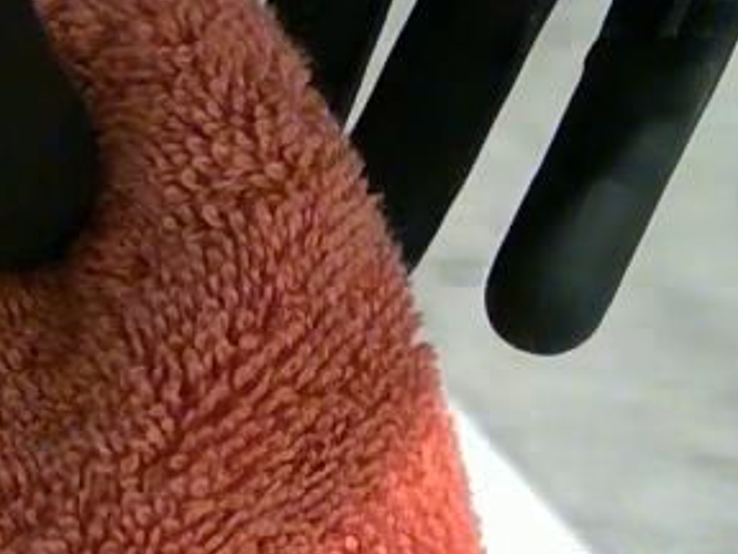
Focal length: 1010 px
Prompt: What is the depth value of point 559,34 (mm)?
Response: 664 millimeters

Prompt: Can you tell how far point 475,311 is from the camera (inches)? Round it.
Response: 28 inches

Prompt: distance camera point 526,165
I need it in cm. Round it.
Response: 68 centimeters

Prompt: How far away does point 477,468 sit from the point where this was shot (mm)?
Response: 675 millimeters

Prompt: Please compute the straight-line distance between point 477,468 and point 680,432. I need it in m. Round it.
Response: 0.13 meters

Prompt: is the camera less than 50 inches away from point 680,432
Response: Yes

